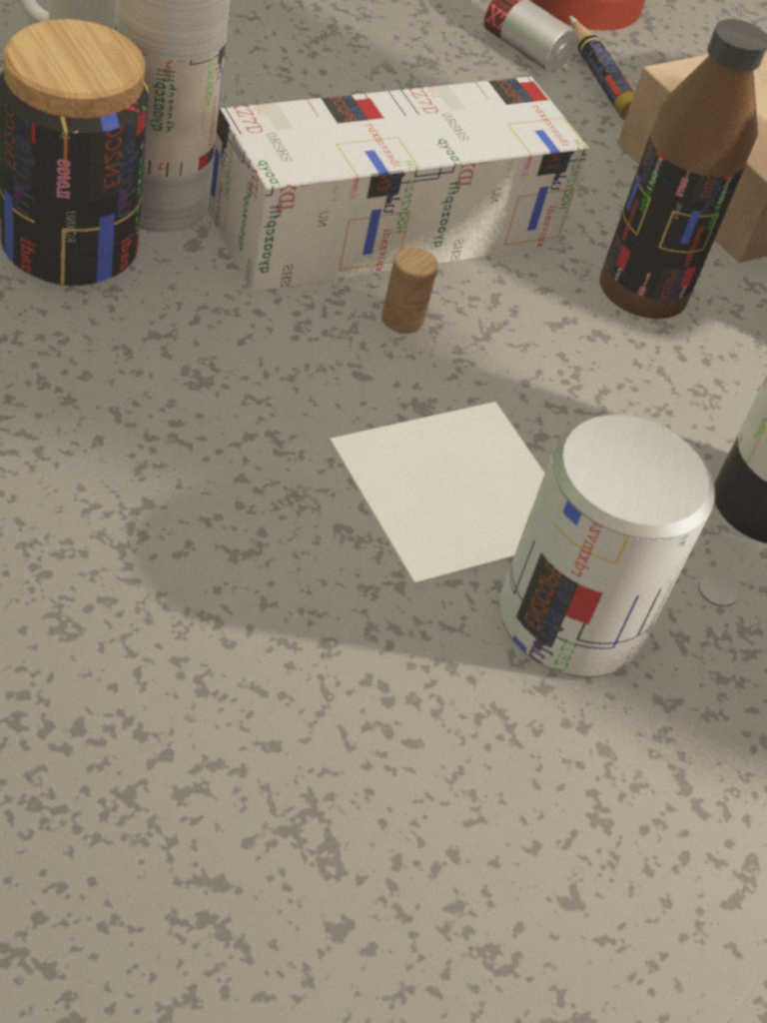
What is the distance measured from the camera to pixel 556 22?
1069 millimetres

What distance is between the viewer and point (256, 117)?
0.858m

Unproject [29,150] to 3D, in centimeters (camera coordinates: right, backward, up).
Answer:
(-18.1, -77.9, 18.5)

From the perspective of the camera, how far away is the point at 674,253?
88.2cm

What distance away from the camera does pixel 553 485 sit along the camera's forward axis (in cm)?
66.4

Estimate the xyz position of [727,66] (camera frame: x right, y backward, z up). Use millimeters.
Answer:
(183, -807, 236)

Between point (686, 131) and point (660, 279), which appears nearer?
point (686, 131)

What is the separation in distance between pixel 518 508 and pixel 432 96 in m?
0.273

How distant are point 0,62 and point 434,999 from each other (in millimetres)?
665

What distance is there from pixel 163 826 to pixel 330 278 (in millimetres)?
373

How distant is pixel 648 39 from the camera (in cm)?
114.1

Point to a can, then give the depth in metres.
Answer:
[604,543], 0.654 metres

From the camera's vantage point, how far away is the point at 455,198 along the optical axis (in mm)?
882

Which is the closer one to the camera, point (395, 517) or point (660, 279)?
point (395, 517)

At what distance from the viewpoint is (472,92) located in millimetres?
915

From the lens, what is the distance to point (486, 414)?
83.4 cm

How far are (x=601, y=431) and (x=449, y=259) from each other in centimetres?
27.1

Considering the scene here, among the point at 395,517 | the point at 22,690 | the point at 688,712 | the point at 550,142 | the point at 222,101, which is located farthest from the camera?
the point at 222,101

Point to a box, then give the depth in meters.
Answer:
(390, 179), 0.850 meters
